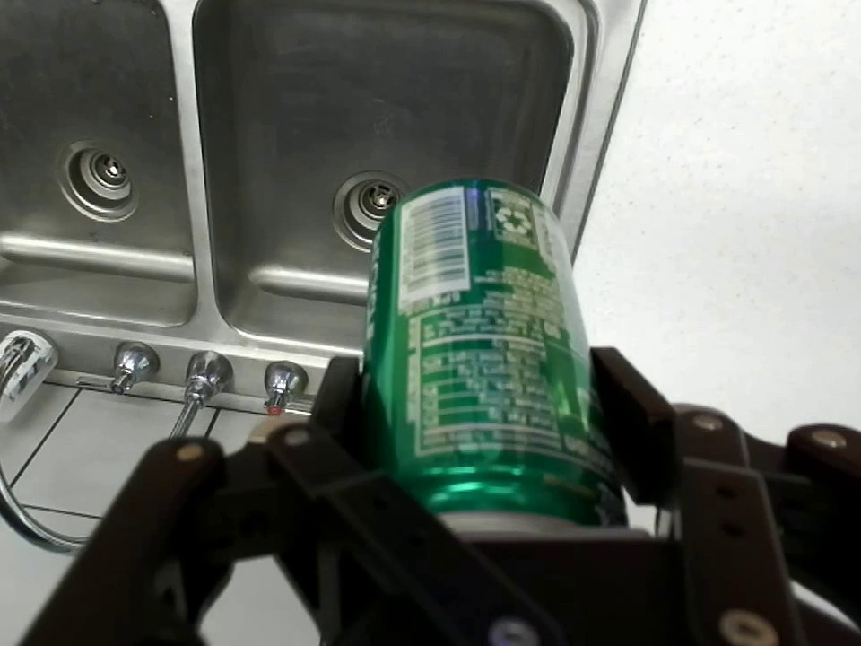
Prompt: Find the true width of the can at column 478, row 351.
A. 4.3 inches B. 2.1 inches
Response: B

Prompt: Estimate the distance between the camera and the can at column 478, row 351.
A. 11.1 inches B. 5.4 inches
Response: B

